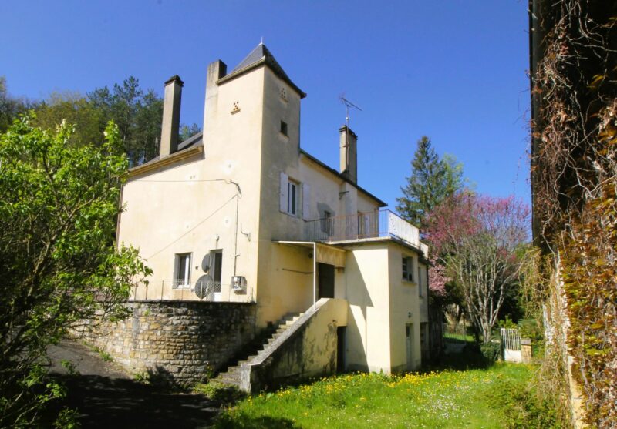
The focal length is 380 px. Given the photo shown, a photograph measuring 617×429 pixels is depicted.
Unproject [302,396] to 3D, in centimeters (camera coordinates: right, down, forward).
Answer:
(-15, 472, 990)

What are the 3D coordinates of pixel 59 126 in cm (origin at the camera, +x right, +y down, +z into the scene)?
(-395, -140, 607)

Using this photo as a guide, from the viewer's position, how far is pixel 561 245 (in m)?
3.84

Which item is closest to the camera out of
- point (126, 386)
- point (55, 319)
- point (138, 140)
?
point (55, 319)

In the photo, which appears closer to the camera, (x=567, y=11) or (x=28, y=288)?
(x=567, y=11)

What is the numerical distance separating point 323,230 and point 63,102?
2887cm

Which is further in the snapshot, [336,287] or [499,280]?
[499,280]

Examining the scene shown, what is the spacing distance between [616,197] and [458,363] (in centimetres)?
1788

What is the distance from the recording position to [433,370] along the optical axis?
16.1 meters

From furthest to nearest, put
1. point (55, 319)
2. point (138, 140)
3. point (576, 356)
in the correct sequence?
point (138, 140), point (55, 319), point (576, 356)

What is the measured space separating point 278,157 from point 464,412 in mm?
10483

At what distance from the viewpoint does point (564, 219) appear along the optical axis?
11.9 ft

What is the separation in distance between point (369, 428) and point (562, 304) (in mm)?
5182

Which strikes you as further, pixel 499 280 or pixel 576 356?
pixel 499 280

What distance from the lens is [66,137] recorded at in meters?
5.82

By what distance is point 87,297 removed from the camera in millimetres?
5660

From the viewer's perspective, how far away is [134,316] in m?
11.8

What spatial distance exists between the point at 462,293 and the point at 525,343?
6.17 meters

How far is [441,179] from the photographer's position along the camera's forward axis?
4328 cm

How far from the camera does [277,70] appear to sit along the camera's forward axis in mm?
15742

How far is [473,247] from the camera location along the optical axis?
2308 cm

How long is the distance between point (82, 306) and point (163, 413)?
14.7 feet

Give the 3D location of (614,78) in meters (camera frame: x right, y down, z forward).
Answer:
(2.09, -0.93, 2.61)
